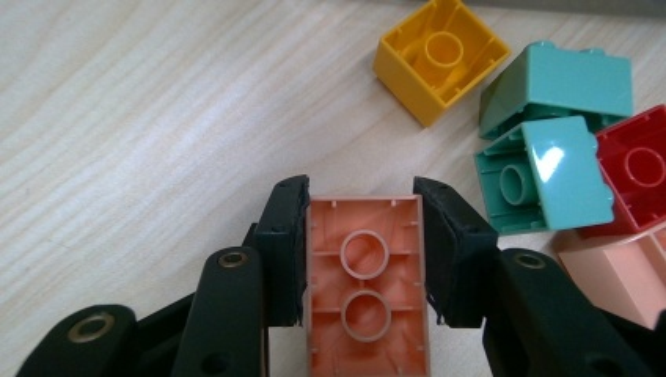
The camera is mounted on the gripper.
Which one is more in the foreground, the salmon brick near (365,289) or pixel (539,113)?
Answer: salmon brick near (365,289)
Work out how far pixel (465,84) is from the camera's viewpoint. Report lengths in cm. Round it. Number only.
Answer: 12
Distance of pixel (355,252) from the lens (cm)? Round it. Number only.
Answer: 9
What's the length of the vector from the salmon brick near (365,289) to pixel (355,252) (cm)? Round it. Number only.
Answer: 1
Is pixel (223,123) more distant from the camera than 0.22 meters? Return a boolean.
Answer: False
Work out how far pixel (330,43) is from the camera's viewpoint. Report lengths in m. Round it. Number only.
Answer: 0.14
